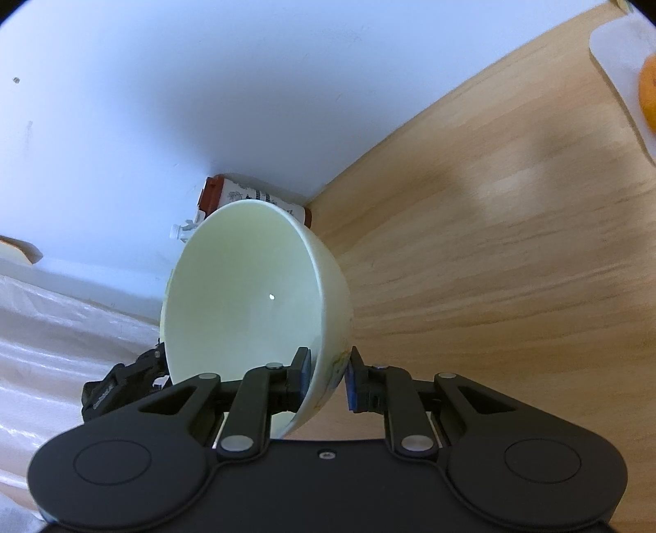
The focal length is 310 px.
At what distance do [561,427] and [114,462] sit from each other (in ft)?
0.32

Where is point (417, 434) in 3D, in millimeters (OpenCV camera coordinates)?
(19, 33, 59)

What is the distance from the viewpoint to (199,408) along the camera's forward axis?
0.07 metres

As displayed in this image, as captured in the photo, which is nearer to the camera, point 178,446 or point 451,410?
point 178,446

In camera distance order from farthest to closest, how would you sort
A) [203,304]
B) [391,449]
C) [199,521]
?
[203,304]
[391,449]
[199,521]

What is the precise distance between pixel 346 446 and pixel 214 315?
0.14m

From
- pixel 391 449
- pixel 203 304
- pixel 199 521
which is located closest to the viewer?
pixel 199 521

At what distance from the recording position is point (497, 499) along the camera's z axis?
34mm

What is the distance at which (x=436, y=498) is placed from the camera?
0.04 metres

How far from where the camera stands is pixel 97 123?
0.29 meters

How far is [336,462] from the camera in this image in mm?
51

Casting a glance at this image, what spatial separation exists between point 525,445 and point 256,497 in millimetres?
53

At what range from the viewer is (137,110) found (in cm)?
29.4

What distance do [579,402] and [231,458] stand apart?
0.19 metres

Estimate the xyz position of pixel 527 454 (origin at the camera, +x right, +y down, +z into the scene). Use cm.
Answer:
(3.9, 3.4, 4.4)

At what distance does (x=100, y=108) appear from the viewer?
0.27m

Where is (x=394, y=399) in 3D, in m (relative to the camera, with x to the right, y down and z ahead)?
(0.017, 0.031, 0.076)

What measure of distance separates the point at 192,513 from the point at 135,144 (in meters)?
0.47

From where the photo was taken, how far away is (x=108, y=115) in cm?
28.6

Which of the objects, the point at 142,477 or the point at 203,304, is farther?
the point at 203,304

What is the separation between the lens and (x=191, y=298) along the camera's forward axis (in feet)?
0.56

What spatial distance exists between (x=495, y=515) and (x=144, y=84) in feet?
1.46
